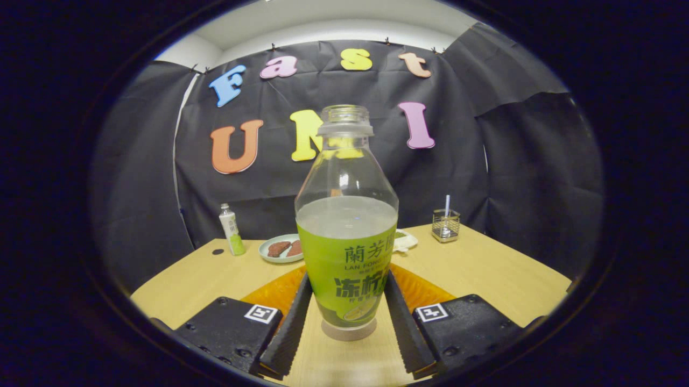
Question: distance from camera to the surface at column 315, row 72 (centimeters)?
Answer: 65.9 cm

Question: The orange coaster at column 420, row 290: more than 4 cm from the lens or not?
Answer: Yes

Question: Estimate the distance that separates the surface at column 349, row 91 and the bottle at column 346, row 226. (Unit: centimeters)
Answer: 86.3 cm

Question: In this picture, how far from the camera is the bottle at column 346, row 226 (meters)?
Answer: 0.079 m

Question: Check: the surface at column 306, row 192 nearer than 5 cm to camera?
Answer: No

